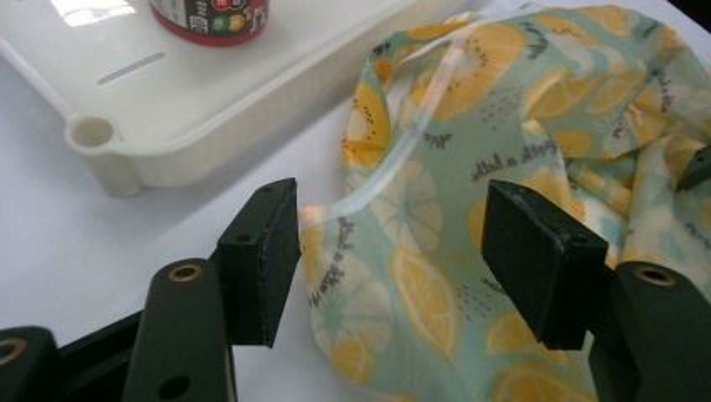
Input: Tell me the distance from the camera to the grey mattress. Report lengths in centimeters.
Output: not visible
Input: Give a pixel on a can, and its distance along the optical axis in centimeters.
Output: (208, 17), 18.4 centimeters
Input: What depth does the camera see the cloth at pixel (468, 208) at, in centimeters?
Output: 14.4 centimeters
